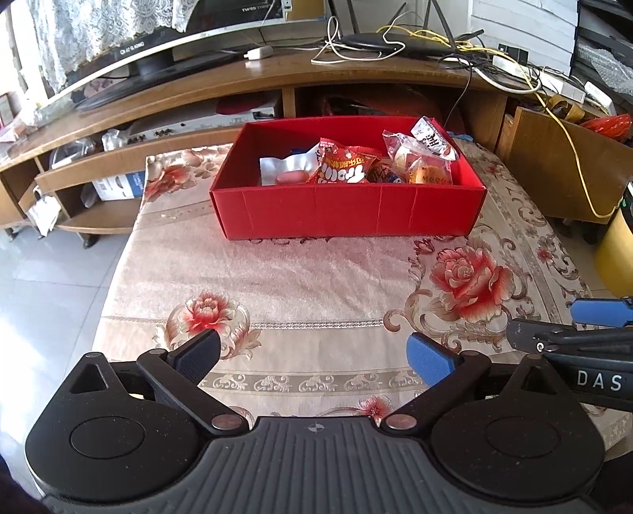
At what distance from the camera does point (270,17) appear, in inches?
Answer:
17.5
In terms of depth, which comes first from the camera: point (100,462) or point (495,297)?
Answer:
point (100,462)
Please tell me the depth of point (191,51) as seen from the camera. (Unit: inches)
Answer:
25.2
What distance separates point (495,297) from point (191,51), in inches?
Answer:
37.0
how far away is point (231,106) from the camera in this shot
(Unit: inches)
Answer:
18.0
